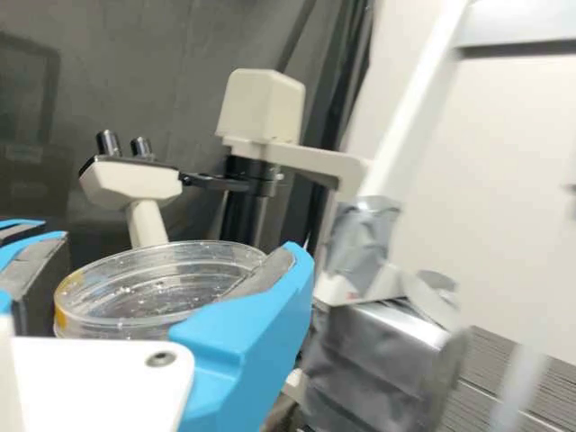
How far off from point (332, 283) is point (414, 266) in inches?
29.85

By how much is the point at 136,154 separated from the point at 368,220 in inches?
15.42

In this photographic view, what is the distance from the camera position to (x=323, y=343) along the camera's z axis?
33.0 cm

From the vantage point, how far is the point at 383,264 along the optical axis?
0.335m

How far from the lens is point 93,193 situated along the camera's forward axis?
0.499m

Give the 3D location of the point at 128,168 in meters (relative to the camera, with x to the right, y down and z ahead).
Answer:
(-0.201, -0.059, 0.514)

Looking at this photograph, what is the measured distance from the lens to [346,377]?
0.318 m

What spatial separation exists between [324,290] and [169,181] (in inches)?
13.18

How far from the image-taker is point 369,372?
1.007 feet

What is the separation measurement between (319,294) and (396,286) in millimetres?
91

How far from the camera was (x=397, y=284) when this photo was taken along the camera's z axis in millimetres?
357

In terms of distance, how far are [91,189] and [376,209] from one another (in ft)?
1.171

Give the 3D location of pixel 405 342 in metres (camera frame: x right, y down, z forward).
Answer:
(0.084, 0.091, 0.292)

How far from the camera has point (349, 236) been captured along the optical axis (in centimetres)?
30.8

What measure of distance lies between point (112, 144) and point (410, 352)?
1.465 ft

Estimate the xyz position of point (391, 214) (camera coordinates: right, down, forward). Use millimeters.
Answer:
(87, -1, 344)

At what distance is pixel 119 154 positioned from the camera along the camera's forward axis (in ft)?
1.781

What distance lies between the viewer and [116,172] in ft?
1.646
